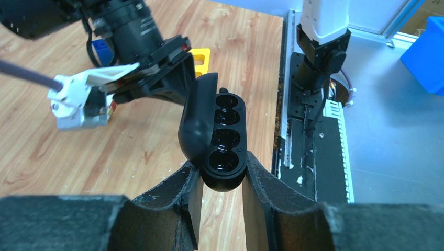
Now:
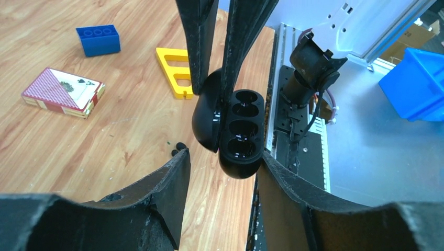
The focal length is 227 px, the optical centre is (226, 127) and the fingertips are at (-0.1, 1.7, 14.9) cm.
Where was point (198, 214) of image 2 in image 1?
[216, 205]
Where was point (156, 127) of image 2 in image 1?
[172, 126]
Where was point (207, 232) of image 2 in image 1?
[226, 221]
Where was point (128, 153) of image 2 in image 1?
[147, 152]
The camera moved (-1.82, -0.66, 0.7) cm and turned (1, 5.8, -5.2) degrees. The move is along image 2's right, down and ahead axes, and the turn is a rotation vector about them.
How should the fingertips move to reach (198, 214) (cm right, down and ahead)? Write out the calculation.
Same point in image 1: (216, 205)
Lens distortion: small, but the point shifts too little to triangulate reliably
Depth ≈ 32.4 cm
Right of the camera = (x - centre x) * depth / focal length = (198 - 226) * 32.4 / 227 = -4.0 cm
Down from the camera = (y - centre y) * depth / focal length = (214 - 127) * 32.4 / 227 = 12.4 cm
Offset = (right, down, depth) - fingertips = (-4.0, 12.4, 32.4) - (-0.1, 1.7, 14.9) = (-3.9, 10.7, 17.5) cm
Is that point where the fingertips would close? no
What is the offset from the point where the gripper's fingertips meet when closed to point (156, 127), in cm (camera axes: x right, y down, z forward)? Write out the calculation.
Same point in image 1: (172, 126)
Lens distortion: small
Without the rotation = (172, 126) rotated by (-1, -5.8, 5.2) degrees = (147, 124)
Parallax in x = 147 - 156 = -9 px, too small to triangulate
Depth ≈ 38.2 cm
Right of the camera = (x - centre x) * depth / focal length = (156 - 226) * 38.2 / 227 = -11.8 cm
Down from the camera = (y - centre y) * depth / focal length = (127 - 127) * 38.2 / 227 = 0.0 cm
Offset = (right, down, depth) - fingertips = (-11.8, 0.0, 38.2) - (-0.1, 1.7, 14.9) = (-11.7, -1.7, 23.3) cm
Is that point where the fingertips would close? no
